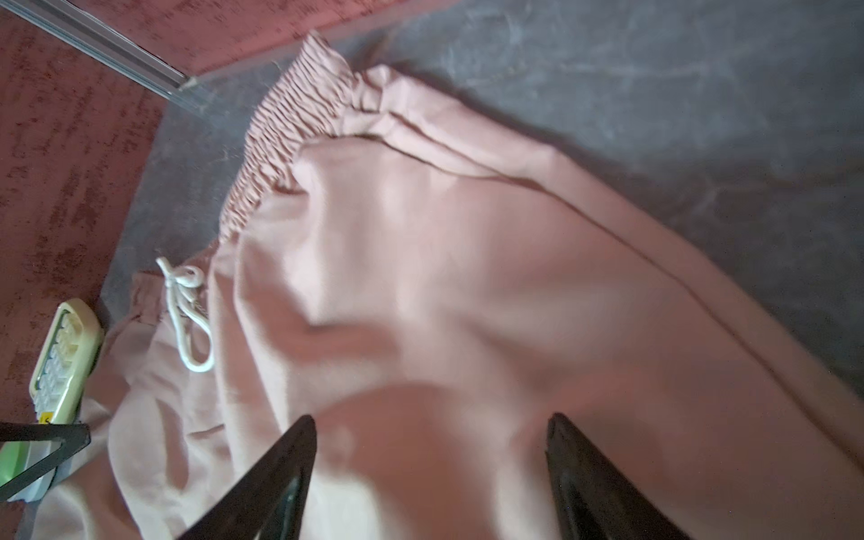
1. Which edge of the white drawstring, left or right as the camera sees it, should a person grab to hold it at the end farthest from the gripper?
Left
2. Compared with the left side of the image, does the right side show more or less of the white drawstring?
Less
